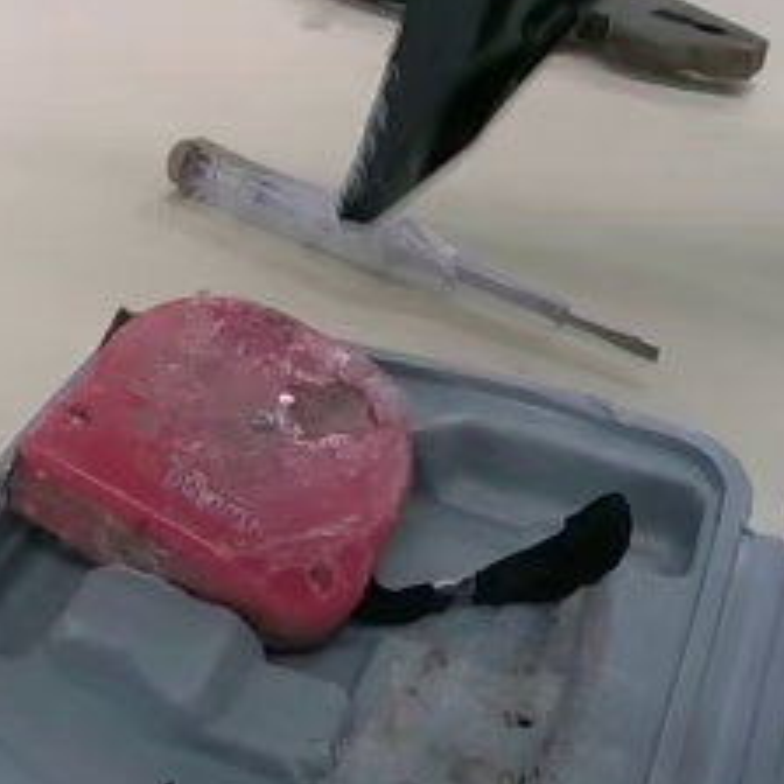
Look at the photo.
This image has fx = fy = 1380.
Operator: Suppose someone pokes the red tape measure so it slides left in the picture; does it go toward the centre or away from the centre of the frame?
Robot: Away from the centre
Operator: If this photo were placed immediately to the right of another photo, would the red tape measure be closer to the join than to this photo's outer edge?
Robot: Yes
